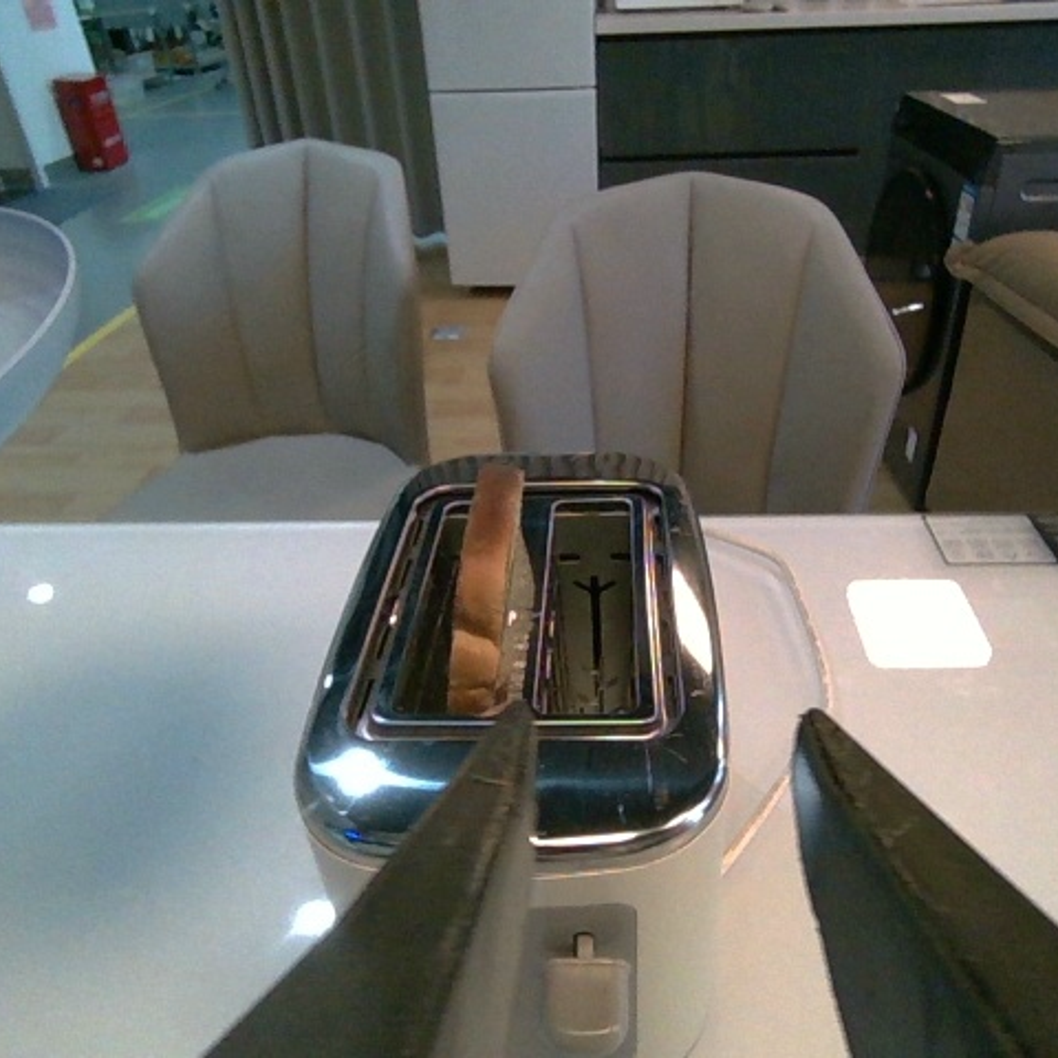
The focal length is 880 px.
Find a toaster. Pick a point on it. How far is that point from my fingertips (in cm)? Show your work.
Where the fingertips would meet: pixel (659, 736), depth: about 10.0 cm
Toaster: pixel (613, 799), depth: about 27.9 cm
Ahead = object depth - fingertip depth = 27.9 - 10.0 = 17.9 cm
Right of the fingertips: about 0.0 cm
Down from the fingertips: about 6.0 cm
Distance = sqrt(ahead^2 + right^2 + down^2) = sqrt(17.9^2 + 0.0^2 + 6.0^2) = 18.9 cm
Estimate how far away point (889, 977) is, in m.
0.07
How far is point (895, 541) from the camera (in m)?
0.73
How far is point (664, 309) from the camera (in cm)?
112.4
